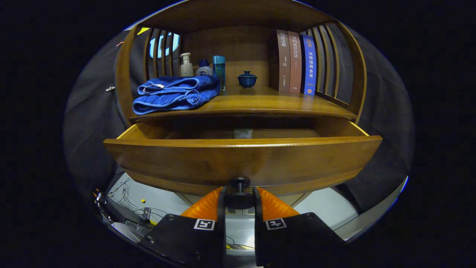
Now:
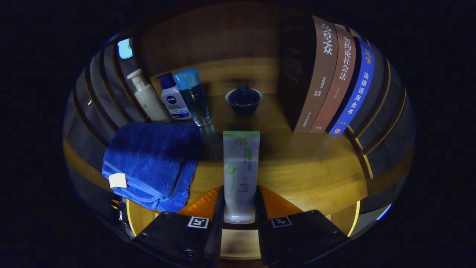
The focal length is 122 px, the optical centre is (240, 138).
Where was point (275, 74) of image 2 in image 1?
[266, 71]
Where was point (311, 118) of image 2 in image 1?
[287, 79]
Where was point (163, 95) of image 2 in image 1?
[198, 70]
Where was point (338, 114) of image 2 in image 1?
[304, 78]
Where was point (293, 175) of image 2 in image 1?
[280, 97]
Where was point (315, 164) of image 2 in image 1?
[295, 97]
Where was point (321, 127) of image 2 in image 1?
[296, 88]
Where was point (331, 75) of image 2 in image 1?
[289, 55]
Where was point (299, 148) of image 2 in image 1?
[282, 93]
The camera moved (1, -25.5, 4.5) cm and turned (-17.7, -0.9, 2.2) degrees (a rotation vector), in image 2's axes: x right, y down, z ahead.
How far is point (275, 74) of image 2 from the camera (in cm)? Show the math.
Match in image 1: (266, 71)
Lens distortion: too large to triangulate
Estimated depth ≈ 26.8 cm
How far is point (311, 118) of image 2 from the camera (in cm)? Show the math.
Match in image 1: (287, 79)
Lens distortion: too large to triangulate
Estimated depth ≈ 18.8 cm
